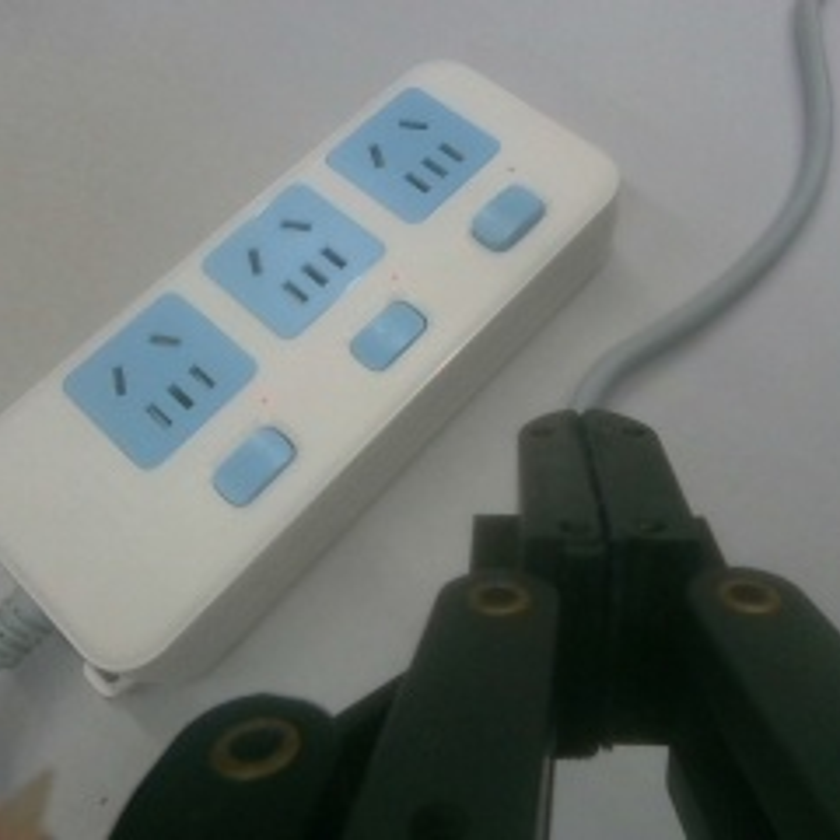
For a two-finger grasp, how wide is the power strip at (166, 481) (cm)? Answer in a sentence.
The width of the power strip at (166, 481) is 7 cm.

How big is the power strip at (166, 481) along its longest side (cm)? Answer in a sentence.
Tip to tip, the power strip at (166, 481) measures about 16 cm.

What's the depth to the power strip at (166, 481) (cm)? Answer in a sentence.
The camera sees the power strip at (166, 481) at a depth of 16 cm.

